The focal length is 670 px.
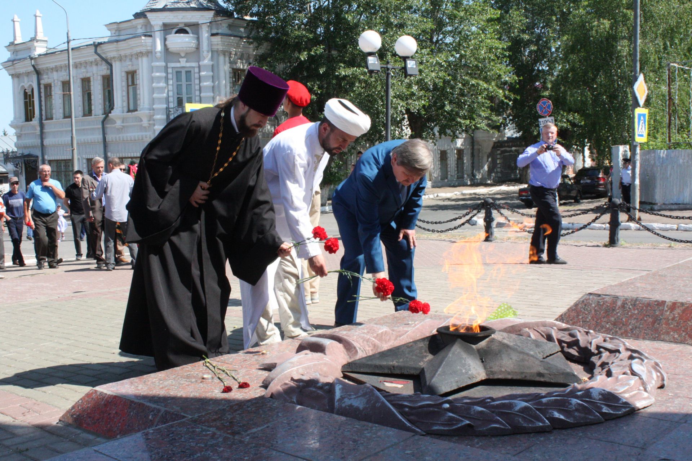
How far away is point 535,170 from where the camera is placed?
938 cm

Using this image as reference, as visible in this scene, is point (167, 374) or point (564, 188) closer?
point (167, 374)

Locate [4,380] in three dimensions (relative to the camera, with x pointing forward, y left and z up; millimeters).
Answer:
(4656, 2386, -1046)

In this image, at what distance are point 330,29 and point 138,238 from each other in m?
26.7

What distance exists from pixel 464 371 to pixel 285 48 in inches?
1095

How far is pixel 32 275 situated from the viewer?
11.0 metres

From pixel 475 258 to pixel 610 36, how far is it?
2537 cm

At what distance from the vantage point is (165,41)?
30750 millimetres

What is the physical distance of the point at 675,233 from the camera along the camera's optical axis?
14.9m

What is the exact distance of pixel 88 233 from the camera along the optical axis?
12.8 meters

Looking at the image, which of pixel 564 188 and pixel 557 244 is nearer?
pixel 557 244

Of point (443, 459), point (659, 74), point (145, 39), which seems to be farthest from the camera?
point (145, 39)

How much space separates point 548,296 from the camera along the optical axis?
721 centimetres

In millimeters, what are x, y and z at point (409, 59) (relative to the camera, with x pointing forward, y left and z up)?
(15414, -1480, 3947)

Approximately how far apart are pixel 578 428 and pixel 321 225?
714 inches

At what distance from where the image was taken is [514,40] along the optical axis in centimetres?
4091

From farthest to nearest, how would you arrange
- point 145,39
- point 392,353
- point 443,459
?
point 145,39, point 392,353, point 443,459

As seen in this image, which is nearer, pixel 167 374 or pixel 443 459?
pixel 443 459

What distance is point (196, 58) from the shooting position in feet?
102

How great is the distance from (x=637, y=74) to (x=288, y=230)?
49.8 feet

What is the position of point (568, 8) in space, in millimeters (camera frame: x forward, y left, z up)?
(38562, -12857, 12878)

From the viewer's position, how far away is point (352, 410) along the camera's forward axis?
9.43ft

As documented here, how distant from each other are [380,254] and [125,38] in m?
29.9
